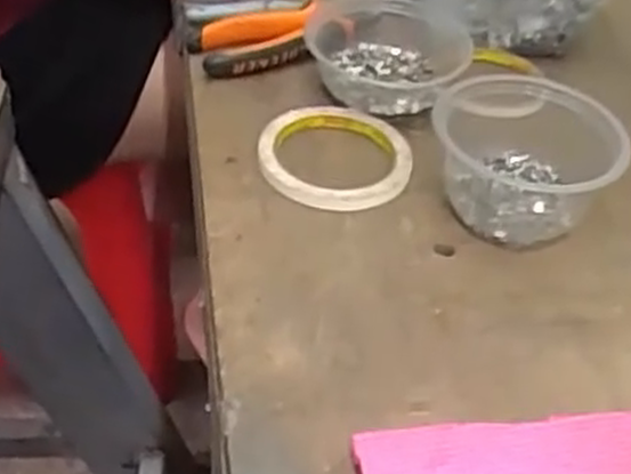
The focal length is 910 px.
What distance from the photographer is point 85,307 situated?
33.82 inches

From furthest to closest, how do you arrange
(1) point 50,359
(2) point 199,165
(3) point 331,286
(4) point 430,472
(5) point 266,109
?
(1) point 50,359 > (5) point 266,109 > (2) point 199,165 > (3) point 331,286 > (4) point 430,472

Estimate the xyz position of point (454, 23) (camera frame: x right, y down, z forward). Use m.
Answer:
(0.105, -0.161, 0.687)

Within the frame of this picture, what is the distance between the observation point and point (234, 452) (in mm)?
430

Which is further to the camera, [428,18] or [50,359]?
[50,359]

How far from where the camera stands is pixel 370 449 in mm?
417

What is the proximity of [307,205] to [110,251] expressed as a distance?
30.95 inches

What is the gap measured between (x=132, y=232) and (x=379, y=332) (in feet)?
2.75

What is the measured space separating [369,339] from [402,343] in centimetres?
1.8

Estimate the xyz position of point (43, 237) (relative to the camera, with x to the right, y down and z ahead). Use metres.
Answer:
(-0.228, 0.000, 0.785)

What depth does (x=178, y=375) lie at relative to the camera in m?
1.41

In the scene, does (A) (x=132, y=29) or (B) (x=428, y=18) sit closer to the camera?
(B) (x=428, y=18)

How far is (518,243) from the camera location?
21.29 inches

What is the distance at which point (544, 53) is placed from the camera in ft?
2.32

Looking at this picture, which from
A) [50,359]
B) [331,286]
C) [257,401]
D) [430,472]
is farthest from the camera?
[50,359]

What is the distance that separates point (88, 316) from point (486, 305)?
1.559 feet

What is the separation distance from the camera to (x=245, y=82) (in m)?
0.65

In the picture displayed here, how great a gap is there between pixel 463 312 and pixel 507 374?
0.05 metres

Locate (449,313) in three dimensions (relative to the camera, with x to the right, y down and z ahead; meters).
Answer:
(0.074, 0.042, 0.501)

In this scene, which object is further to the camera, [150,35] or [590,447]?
[150,35]

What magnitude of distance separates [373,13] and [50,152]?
0.62 meters

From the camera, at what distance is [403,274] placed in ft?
1.72

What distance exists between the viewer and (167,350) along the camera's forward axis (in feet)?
4.55
